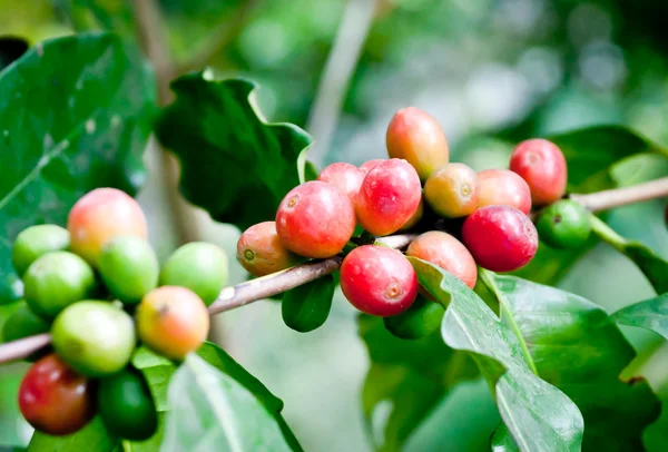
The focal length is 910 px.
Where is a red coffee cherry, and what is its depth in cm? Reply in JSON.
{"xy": [379, 281], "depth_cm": 15.6}
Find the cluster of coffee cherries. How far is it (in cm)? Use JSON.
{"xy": [418, 207], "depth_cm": 17.7}
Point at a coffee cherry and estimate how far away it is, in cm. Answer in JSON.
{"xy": [94, 337], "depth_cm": 13.8}
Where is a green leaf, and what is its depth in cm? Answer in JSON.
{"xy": [231, 149], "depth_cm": 21.4}
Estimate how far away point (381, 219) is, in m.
0.16
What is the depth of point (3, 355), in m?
0.14
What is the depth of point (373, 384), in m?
0.26
